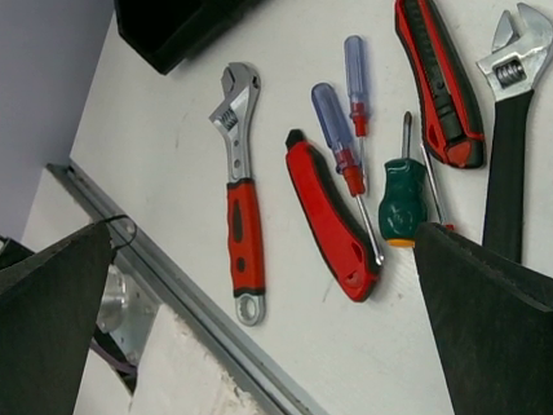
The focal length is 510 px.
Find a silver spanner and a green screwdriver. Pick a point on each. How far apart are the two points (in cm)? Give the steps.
Silver spanner: pixel (240, 80), depth ≈ 50.1 cm
Green screwdriver: pixel (402, 211), depth ≈ 34.2 cm
Difference across the image ≈ 16.1 cm
Depth difference = 50.1 - 34.2 = 15.9 cm
Total distance = √(difference across the image² + depth difference²) = √(16.1² + 15.9²) = 22.6 cm
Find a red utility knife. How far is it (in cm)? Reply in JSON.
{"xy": [341, 239], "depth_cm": 38.4}
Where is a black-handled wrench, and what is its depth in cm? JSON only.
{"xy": [520, 58], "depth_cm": 32.0}
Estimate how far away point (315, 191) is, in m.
0.41
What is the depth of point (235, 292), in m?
0.47
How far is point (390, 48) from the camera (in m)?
0.40
